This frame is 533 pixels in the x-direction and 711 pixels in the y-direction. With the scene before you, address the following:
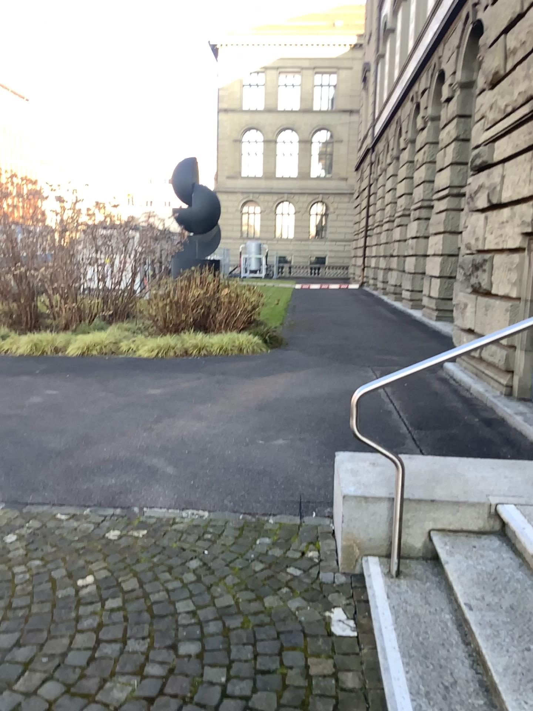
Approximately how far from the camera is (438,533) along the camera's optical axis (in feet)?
9.64

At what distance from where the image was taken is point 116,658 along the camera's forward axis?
2.38 meters

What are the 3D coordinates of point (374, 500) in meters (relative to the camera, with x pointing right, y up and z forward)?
(0.56, -0.78, 3.01)

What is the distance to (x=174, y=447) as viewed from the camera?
4973mm

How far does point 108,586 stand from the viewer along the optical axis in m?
2.93

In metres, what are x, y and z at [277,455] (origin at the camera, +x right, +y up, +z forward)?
(0.10, -0.89, 4.86)

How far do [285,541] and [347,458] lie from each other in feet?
1.99

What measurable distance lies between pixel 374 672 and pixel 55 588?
1580 millimetres

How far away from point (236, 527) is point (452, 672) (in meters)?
1.68

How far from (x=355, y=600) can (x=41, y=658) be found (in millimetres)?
1414

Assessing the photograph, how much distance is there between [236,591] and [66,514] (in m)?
1.46

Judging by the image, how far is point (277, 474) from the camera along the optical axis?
4.47 meters

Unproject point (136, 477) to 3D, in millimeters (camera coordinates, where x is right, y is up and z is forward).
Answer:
(-964, -968, 4375)

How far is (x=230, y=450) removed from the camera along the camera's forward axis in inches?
194

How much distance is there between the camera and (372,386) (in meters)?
2.62

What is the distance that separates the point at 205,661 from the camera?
7.80 feet

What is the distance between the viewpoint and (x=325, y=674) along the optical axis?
231 cm
